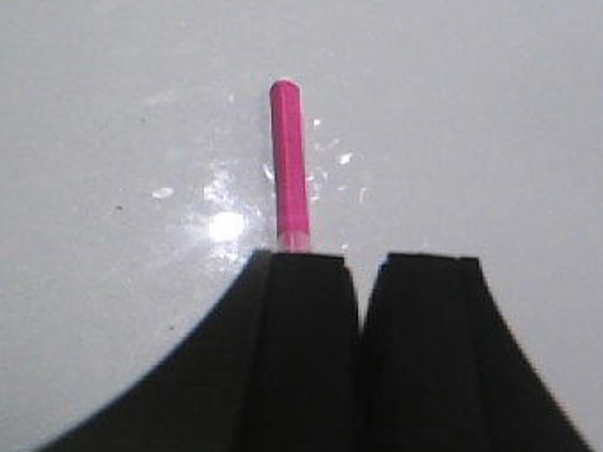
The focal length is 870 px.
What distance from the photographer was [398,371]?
0.091 metres

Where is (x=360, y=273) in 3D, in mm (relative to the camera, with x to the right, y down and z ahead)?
(28, 22, 412)

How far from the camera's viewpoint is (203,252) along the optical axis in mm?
422

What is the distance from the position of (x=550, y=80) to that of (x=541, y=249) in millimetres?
108

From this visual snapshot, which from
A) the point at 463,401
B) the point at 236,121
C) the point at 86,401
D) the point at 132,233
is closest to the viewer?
the point at 463,401

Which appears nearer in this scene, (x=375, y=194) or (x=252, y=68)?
(x=375, y=194)

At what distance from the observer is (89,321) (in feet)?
1.333

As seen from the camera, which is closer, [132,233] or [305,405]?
[305,405]

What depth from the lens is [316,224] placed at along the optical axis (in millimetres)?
427

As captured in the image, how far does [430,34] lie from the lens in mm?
488

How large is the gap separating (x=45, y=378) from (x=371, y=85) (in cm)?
21.7

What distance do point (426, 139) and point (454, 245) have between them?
0.212 feet

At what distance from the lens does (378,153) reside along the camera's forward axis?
44.7cm

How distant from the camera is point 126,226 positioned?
0.431 m

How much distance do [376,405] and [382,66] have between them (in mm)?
402

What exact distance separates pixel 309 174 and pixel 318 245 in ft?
0.135

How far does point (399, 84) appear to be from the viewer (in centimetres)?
47.0

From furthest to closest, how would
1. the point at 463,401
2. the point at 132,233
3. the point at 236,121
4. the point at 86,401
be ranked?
the point at 236,121, the point at 132,233, the point at 86,401, the point at 463,401

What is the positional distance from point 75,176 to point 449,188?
18.8cm

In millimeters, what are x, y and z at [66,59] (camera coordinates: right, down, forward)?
(-131, -94, 491)

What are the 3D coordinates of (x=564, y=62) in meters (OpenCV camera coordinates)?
(0.147, -0.091, 0.472)

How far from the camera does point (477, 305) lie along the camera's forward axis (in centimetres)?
10.4

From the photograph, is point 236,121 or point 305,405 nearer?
point 305,405
